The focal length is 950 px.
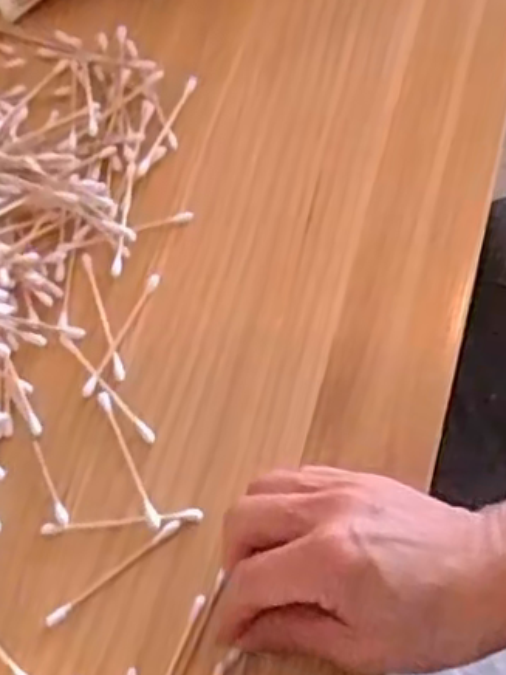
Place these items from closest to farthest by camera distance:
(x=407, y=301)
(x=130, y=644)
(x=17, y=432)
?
(x=130, y=644), (x=17, y=432), (x=407, y=301)

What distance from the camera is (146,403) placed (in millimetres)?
469

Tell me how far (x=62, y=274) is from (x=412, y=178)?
0.201 m

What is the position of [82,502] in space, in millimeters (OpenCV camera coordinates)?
(-81, 78, 444)

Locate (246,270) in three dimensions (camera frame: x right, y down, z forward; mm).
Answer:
(-4, -35, 510)

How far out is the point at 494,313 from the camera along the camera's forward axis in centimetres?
51.6

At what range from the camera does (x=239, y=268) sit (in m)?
0.510

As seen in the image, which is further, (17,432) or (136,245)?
(136,245)

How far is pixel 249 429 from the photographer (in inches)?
18.35

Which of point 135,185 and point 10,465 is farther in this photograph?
point 135,185

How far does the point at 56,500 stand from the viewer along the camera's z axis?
0.444 meters

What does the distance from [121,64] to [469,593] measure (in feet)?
1.170

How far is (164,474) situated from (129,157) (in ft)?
0.604

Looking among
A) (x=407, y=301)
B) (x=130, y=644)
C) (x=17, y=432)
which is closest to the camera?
(x=130, y=644)

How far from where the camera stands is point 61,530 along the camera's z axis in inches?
17.24

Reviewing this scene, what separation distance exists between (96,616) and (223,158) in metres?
0.253

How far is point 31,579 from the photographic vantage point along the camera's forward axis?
42.7cm

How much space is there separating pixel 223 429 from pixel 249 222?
12.0 centimetres

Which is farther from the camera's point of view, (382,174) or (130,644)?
(382,174)

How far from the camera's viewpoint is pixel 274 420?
1.550ft

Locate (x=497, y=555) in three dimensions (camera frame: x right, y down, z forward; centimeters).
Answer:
(9.4, 8.4, 36.9)

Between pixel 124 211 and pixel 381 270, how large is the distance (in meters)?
0.141

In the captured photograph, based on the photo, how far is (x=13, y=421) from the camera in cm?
46.0
